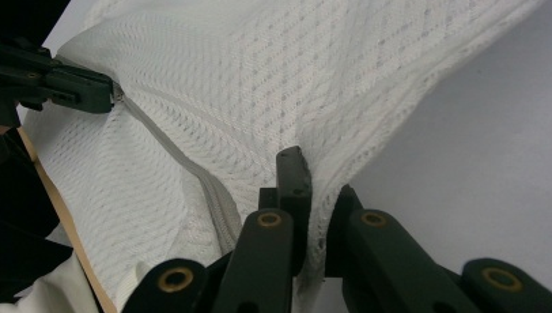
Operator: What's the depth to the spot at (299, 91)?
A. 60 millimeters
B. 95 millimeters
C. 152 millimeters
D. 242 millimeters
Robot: C. 152 millimeters
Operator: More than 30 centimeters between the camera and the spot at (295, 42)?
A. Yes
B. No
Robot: B. No
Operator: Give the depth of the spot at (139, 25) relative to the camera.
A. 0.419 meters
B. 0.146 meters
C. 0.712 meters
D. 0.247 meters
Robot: D. 0.247 meters
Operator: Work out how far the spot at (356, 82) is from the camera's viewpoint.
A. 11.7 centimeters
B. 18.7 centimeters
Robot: A. 11.7 centimeters
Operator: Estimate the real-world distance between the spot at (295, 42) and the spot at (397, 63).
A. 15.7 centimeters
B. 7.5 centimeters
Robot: B. 7.5 centimeters
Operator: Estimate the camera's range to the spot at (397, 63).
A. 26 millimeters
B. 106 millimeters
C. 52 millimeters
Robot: B. 106 millimeters
